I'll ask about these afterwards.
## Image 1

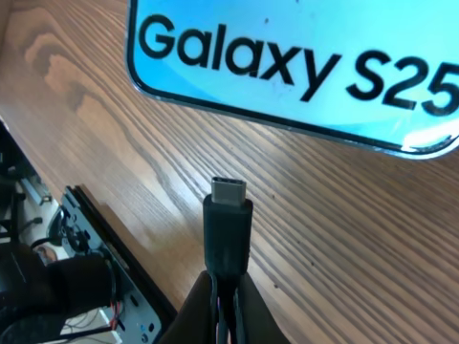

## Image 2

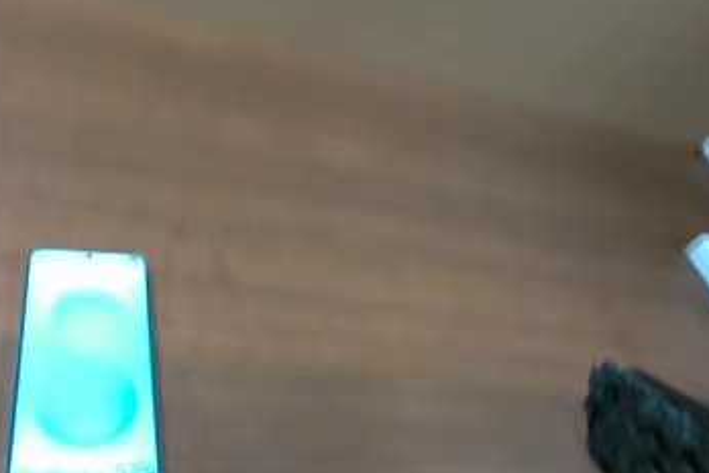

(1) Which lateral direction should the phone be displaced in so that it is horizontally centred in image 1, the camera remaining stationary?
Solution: Left.
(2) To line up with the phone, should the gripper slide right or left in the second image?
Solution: Left.
